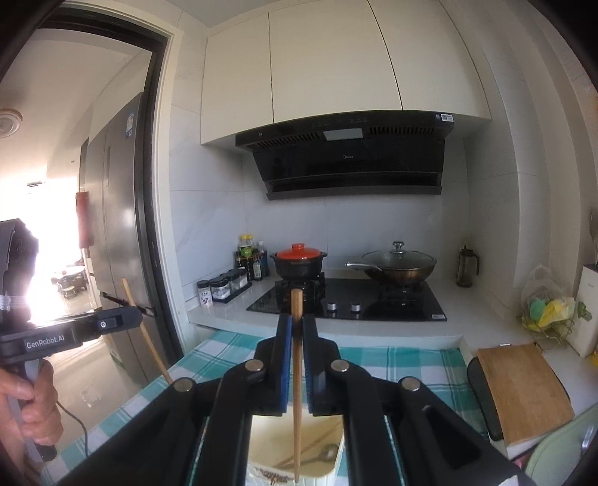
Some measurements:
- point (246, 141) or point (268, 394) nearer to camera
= point (268, 394)
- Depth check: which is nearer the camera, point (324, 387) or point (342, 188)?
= point (324, 387)
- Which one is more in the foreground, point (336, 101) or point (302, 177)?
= point (336, 101)
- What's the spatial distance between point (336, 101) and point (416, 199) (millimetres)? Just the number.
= 629
